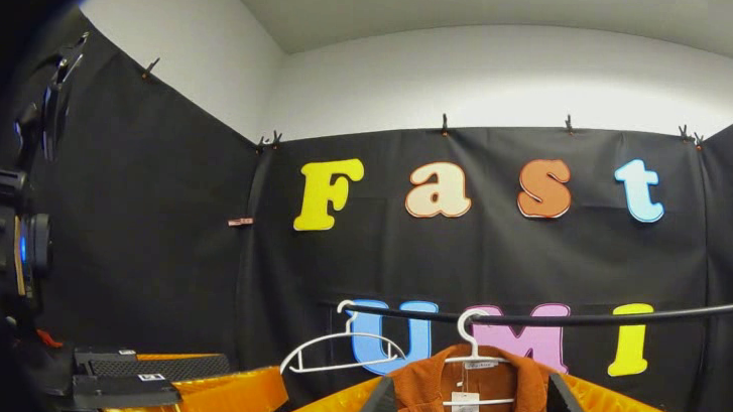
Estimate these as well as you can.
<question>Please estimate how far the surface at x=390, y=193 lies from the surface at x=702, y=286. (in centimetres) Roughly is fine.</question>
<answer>around 126 centimetres</answer>
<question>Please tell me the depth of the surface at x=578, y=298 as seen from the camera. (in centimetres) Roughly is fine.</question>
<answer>around 82 centimetres</answer>
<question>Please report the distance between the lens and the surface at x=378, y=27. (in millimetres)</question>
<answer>around 1987 millimetres</answer>
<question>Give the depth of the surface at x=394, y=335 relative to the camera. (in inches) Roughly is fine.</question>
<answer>around 39 inches</answer>
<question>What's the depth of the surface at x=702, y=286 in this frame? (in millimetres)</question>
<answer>around 627 millimetres</answer>
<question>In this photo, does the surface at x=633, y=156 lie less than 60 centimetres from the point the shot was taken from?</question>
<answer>no</answer>
